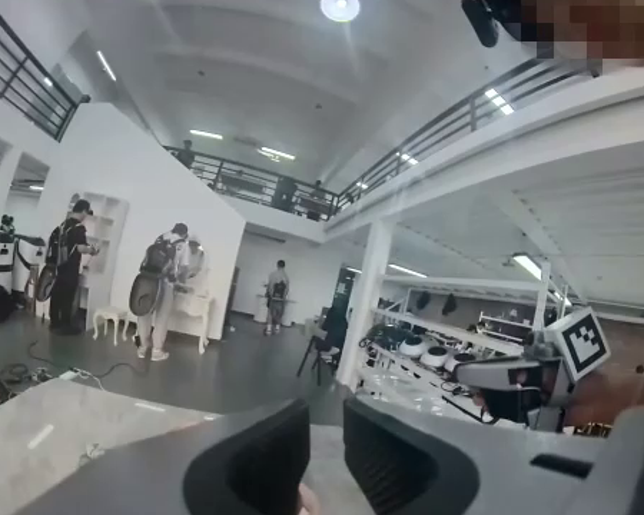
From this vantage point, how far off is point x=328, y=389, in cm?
about 240.2 cm
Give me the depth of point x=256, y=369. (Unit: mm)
about 2547 mm
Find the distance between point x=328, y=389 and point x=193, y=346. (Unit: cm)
about 203.8 cm
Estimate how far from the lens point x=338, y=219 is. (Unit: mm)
about 4382 mm
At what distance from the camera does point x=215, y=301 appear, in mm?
about 3097 mm
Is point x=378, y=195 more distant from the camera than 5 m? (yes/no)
no
